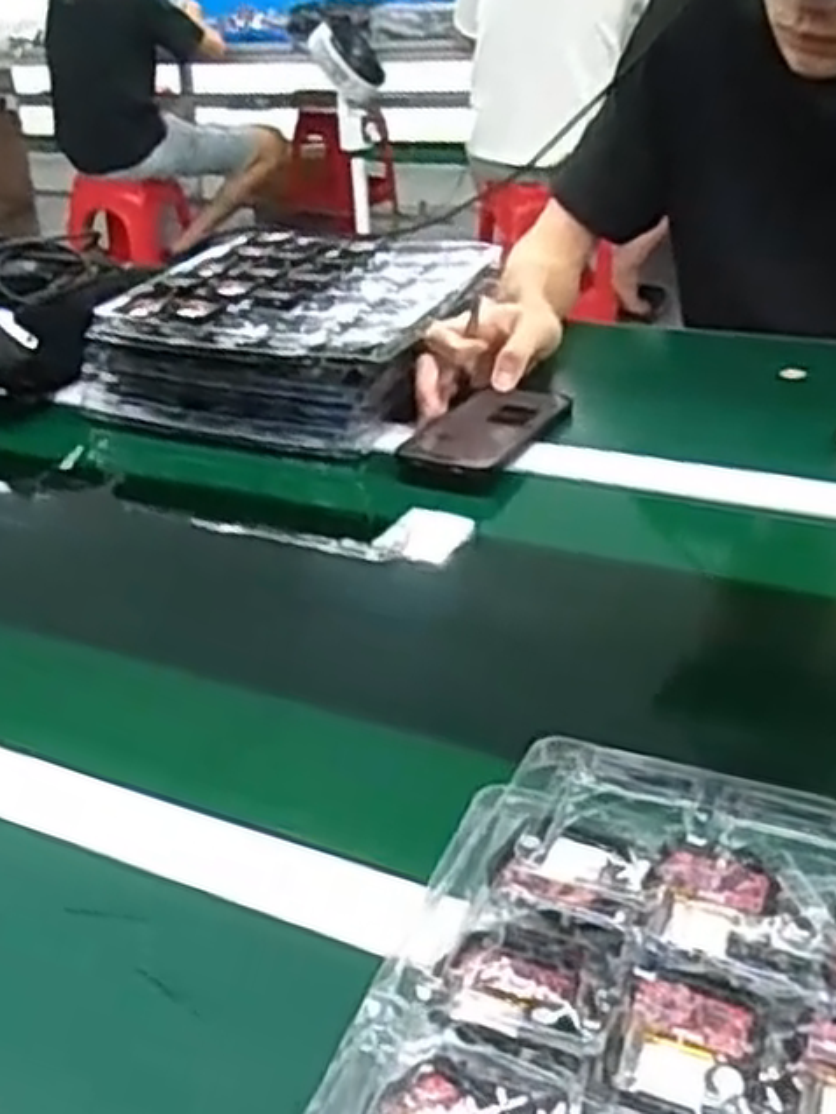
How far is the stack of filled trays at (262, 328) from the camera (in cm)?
103.4
